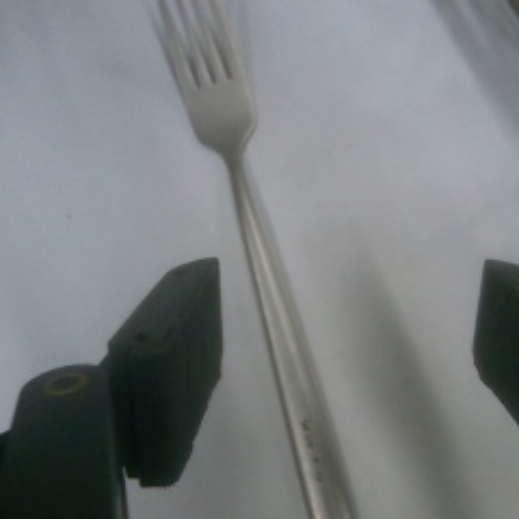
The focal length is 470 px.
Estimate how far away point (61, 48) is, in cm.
17.8
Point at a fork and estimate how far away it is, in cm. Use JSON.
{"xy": [210, 74], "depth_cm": 17.2}
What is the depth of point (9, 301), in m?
0.16
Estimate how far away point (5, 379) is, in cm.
15.7
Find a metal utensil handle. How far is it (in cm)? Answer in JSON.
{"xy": [321, 472], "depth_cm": 14.5}
